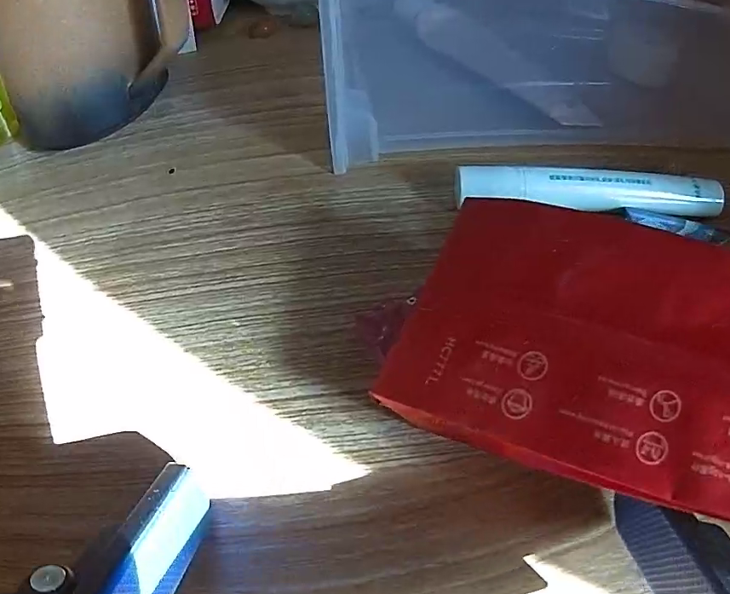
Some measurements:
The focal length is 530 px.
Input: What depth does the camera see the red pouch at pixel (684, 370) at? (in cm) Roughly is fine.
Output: Around 8 cm.
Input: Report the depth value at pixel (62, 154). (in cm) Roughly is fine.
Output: Somewhere near 23 cm.
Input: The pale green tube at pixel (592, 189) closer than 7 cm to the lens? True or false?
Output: False
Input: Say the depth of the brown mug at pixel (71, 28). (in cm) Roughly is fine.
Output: Approximately 18 cm.
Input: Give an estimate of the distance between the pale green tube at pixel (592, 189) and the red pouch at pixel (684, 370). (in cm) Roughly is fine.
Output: Just about 10 cm.
